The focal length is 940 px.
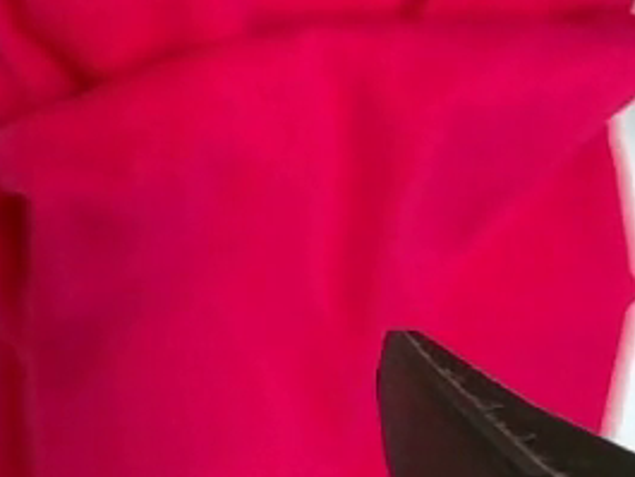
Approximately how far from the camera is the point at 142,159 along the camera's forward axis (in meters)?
0.250

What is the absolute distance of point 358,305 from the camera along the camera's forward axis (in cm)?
30.3

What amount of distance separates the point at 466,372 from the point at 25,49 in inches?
6.29

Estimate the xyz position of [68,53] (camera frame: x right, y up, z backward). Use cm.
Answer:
(-6.4, 4.8, -23.7)

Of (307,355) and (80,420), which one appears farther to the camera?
(307,355)

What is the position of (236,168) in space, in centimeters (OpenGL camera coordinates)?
(-2.3, 2.0, -26.5)

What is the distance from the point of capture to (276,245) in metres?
0.279

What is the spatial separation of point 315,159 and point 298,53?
31 mm

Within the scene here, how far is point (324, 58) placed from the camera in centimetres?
26.7

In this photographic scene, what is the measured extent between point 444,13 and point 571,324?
5.24 inches

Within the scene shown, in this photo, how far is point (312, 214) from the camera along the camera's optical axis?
0.923ft

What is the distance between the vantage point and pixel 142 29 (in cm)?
24.2

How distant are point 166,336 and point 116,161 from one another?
0.056 metres

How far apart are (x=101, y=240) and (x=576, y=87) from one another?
0.158 m

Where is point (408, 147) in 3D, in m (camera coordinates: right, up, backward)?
(0.026, 0.027, -0.290)

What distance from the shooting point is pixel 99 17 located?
9.26 inches

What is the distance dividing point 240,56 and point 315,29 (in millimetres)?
24

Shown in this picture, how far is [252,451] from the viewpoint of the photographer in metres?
0.298

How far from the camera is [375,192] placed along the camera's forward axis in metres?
0.291
